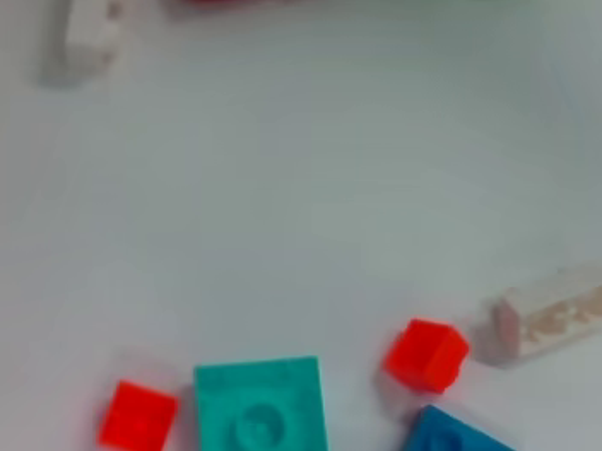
How wide is the red block at (426, 354) where the fingers would close on it? Tell me briefly.
Answer:
Just about 0.7 inches.
Say the depth of the red block at (426, 354). Tell me briefly.
Answer:
That's 10.4 inches.
Camera-to-teal block at (260, 409) range? Tell me briefly.
Answer:
10.1 inches, roughly.
